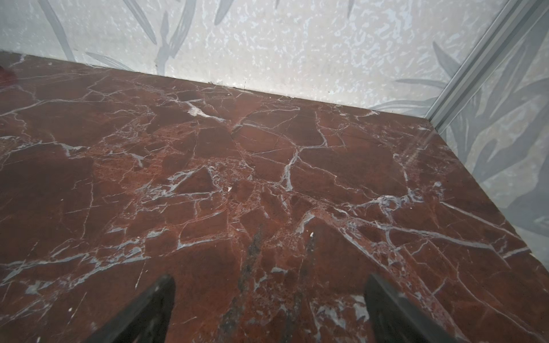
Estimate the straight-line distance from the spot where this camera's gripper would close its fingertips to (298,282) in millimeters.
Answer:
87

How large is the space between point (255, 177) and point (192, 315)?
142 millimetres

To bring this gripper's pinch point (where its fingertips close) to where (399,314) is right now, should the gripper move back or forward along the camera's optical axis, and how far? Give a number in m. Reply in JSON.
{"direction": "back", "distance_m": 0.024}

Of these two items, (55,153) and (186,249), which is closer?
(186,249)

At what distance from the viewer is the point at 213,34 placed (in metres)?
0.38

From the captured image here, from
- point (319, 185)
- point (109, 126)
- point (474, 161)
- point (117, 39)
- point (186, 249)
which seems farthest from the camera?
point (117, 39)

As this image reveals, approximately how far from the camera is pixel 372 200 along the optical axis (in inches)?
9.28

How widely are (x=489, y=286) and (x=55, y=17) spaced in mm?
769

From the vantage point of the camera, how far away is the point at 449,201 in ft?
0.81

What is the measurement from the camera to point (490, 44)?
320 mm

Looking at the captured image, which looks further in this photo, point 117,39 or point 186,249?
point 117,39

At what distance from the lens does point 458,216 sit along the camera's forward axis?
9.19 inches

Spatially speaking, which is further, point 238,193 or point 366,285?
point 238,193

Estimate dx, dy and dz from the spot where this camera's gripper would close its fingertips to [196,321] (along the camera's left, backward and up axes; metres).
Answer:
(0.051, -0.048, -0.053)

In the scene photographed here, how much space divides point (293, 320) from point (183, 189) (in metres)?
0.16

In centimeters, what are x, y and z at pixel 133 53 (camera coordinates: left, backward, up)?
(28.8, -41.3, 23.9)

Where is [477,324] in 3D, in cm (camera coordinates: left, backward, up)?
(-17.5, -16.0, -11.8)

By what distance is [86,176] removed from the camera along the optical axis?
0.712 ft

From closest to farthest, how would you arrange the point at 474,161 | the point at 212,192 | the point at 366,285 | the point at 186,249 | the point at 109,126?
the point at 366,285, the point at 186,249, the point at 212,192, the point at 109,126, the point at 474,161

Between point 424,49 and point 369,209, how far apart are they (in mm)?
328

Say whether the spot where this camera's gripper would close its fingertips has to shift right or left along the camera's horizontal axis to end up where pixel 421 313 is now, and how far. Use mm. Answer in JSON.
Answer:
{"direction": "right", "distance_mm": 56}

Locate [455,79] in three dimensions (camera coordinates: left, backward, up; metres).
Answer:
(-0.356, -0.366, 0.167)

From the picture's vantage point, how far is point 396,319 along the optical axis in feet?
0.23

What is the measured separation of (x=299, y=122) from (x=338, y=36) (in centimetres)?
17.4

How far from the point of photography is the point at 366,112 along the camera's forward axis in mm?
377

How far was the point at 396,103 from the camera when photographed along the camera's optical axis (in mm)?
418

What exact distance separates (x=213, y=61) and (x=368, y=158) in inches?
13.83
